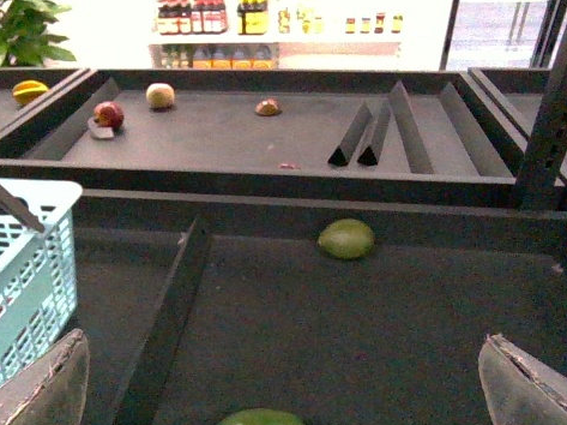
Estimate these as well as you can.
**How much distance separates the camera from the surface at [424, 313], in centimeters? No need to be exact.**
70 cm

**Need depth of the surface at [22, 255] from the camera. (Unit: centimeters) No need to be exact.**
46 cm

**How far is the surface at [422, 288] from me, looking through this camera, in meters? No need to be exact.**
0.75 m

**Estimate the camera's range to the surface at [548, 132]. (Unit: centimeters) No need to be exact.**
77 cm

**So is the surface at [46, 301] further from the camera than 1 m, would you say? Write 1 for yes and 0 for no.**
0

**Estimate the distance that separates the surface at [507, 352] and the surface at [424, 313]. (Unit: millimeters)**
640 mm

